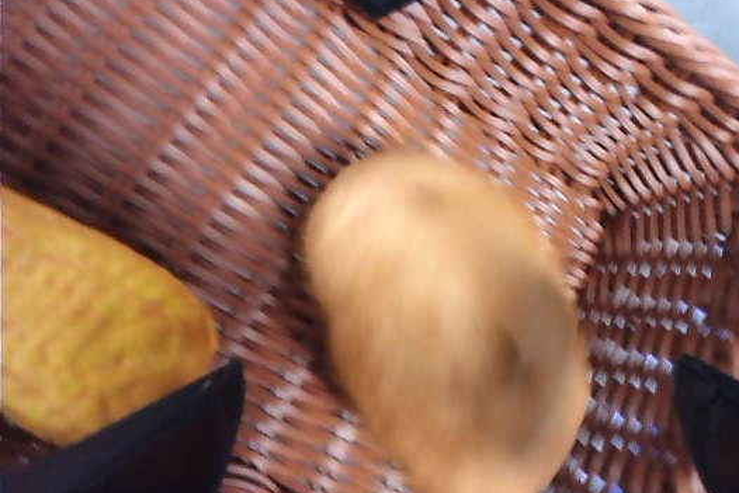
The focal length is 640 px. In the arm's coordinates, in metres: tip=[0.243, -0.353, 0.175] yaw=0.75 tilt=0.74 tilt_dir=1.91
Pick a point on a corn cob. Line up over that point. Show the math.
Corn cob: pixel (92, 320)
Going straight down, the gripper lands at: (389, 402)
Gap right in the picture ~ -0.080 m
Gap up in the picture ~ 0.018 m
Picture right, in the arm's axes = (cos(yaw), sin(yaw)) = (cos(0.75), sin(0.75)) = (0.732, 0.682)
Picture up, in the arm's axes = (-sin(yaw), cos(yaw)) = (-0.682, 0.732)
Move = gap right * picture right + gap up * picture up = -0.080 * (0.732, 0.682) + 0.018 * (-0.682, 0.732) = (-0.071, -0.041) m
Goal = tip + move = (0.243, -0.353) + (-0.071, -0.041) = (0.172, -0.394) m
Length of the move = sqrt((-0.071)**2 + (-0.041)**2) = 0.082 m
Lined up to begin with (within 0.02 m)? 0.082 >= 0.02, so no
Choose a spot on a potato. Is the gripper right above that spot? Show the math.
Potato: pixel (448, 329)
Going straight down, the gripper lands at: (389, 402)
Gap right in the picture ~ 0.015 m
Gap up in the picture ~ 0.020 m
Picture right, in the arm's axes = (cos(yaw), sin(yaw)) = (cos(0.75), sin(0.75)) = (0.732, 0.682)
Picture up, in the arm's axes = (-sin(yaw), cos(yaw)) = (-0.682, 0.732)
Move = gap right * picture right + gap up * picture up = 0.015 * (0.732, 0.682) + 0.020 * (-0.682, 0.732) = (-0.003, 0.025) m
Goal = tip + move = (0.243, -0.353) + (-0.003, 0.025) = (0.240, -0.328) m
Length of the move = sqrt((-0.003)**2 + 0.025**2) = 0.025 m
Lined up (within 0.02 m)? 0.025 >= 0.02, so no
